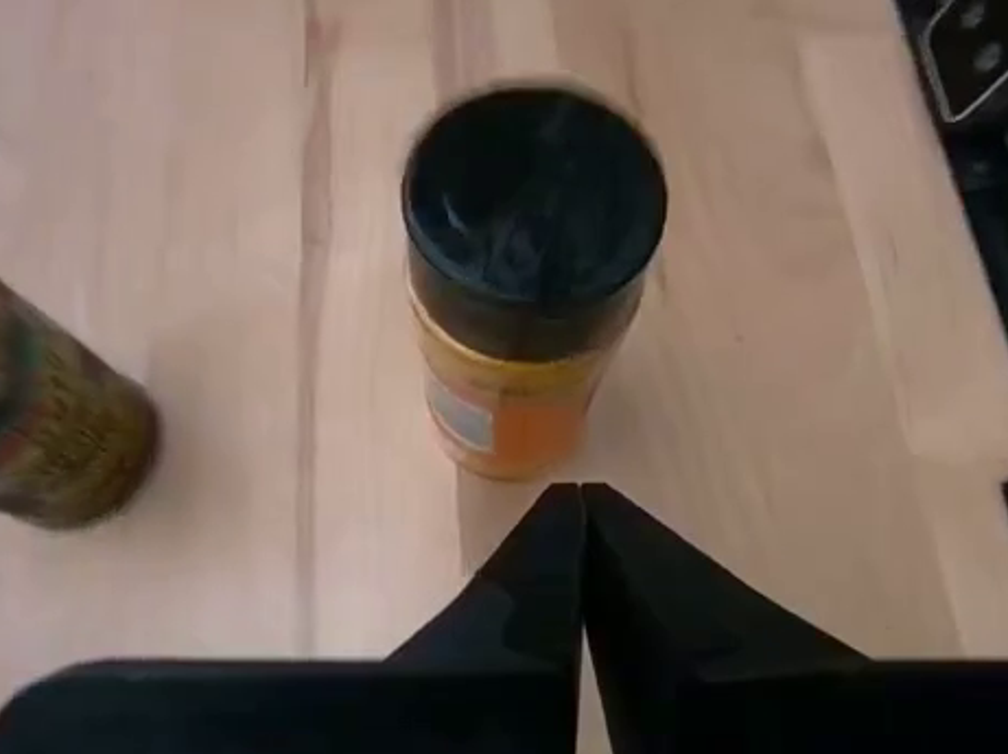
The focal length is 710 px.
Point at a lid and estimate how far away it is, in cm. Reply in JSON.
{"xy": [532, 178], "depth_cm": 11.4}
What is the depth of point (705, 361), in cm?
22.5
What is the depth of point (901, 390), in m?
0.224
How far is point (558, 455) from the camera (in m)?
0.198
